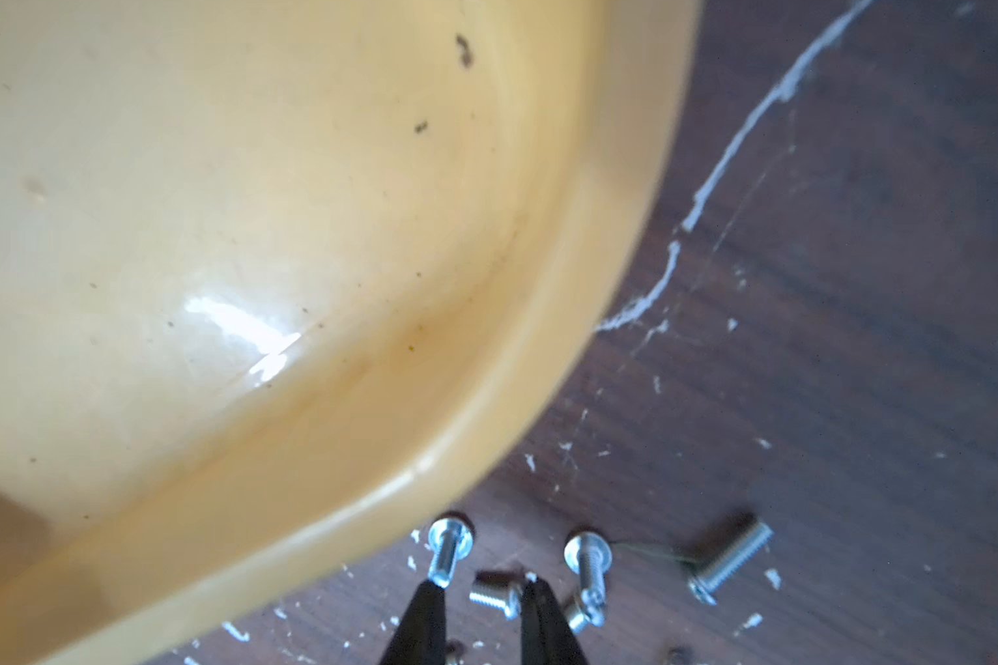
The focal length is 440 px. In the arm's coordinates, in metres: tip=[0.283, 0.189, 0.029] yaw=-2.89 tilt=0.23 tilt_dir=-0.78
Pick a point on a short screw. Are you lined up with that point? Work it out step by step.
Short screw: at (586, 551)
Going straight down, the gripper lands at: (487, 545)
Offset right in the picture: about 0.025 m
Offset up in the picture: about 0.003 m
Picture right, in the arm's axes = (cos(yaw), sin(yaw)) = (cos(-2.89), sin(-2.89)) = (-0.969, -0.249)
Picture up, in the arm's axes = (-sin(yaw), cos(yaw)) = (0.249, -0.969)
Move = offset right * picture right + offset up * picture up = 0.025 * (-0.969, -0.249) + 0.003 * (0.249, -0.969) = (-0.023, -0.009) m
Goal = tip + move = (0.283, 0.189) + (-0.023, -0.009) = (0.260, 0.180) m
Length of the move = sqrt((-0.023)^2 + (-0.009)^2) = 0.025 m
Lined up (within 0.02 m)? 0.025 >= 0.02, so no
